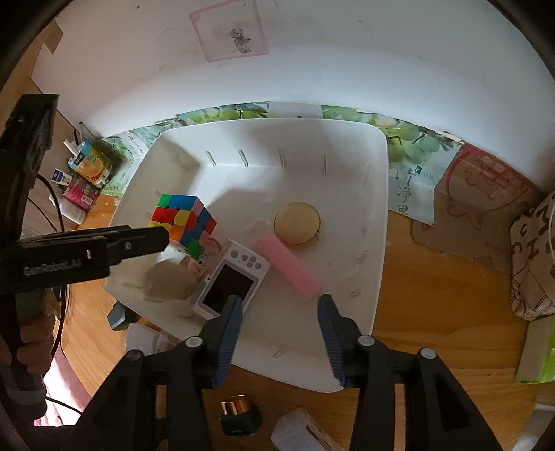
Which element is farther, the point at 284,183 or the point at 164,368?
the point at 284,183

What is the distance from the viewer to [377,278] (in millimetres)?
133

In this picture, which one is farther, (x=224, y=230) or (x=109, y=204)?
(x=109, y=204)

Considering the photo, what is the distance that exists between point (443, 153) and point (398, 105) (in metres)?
0.07

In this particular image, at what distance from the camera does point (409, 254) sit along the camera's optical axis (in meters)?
0.22

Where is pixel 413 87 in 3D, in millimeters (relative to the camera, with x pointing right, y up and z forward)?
(118, 141, 123)

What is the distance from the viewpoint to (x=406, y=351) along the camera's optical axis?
0.18 metres

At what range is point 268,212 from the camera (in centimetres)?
26.9

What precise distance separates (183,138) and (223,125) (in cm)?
8.3

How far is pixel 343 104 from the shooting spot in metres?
0.18

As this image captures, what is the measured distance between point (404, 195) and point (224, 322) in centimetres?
25.7

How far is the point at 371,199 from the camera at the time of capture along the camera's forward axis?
0.699ft

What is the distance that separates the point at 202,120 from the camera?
25.6cm

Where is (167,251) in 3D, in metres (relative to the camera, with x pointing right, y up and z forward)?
(-0.154, -0.008, 0.262)

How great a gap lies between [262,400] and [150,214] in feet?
0.97

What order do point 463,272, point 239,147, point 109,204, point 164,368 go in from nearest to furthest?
point 164,368, point 463,272, point 239,147, point 109,204

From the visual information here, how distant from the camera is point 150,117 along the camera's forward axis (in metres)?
0.26
